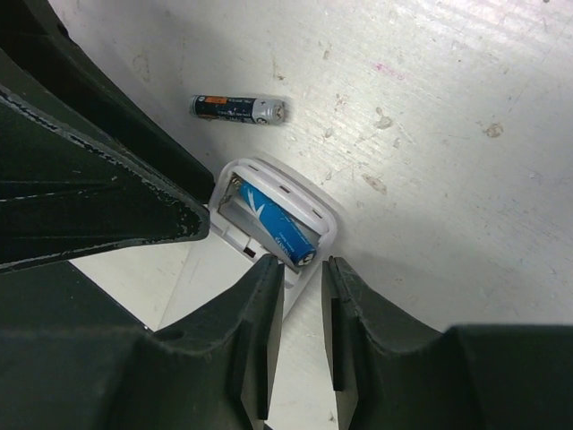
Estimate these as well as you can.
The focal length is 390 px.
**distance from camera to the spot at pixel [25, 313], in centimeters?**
31.2 cm

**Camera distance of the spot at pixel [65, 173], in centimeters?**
12.9 cm

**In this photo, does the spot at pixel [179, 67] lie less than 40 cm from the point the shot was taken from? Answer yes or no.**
Yes

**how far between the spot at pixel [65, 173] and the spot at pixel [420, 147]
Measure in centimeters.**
12.0 cm

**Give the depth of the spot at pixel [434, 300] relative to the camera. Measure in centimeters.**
15.1 cm

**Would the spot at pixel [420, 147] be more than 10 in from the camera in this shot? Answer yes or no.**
No

